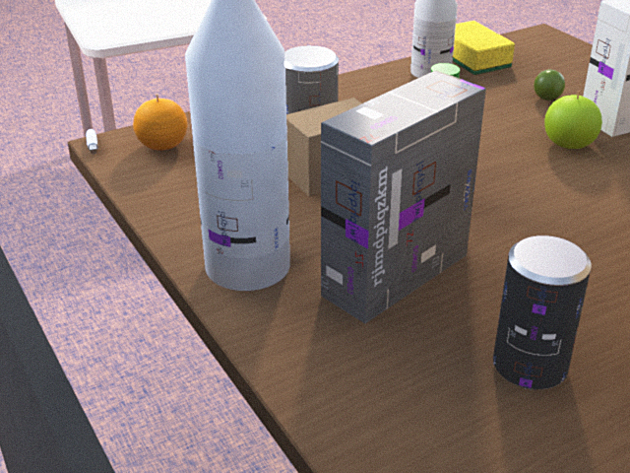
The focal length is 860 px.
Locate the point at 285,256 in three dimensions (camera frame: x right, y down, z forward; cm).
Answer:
(-2.9, 2.0, 87.2)

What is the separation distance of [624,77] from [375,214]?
19.71 inches

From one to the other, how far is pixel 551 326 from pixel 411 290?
0.606ft

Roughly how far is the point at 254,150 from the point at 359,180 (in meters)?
0.10

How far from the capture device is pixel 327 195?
0.78m

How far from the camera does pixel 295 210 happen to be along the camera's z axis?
3.228 ft

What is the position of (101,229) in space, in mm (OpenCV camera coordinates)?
(-528, -18, 2142)

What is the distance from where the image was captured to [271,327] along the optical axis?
0.81m

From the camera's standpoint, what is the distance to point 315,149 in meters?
0.98

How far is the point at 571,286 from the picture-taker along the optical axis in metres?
0.68

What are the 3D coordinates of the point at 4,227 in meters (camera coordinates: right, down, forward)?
(-0.772, -0.023, 2.150)

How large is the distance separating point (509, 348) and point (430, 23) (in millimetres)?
638

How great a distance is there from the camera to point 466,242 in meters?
0.90

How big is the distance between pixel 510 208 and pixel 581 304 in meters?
0.30

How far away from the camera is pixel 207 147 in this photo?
2.561 ft

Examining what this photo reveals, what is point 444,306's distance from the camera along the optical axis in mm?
839

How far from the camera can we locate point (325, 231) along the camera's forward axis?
80.4 cm
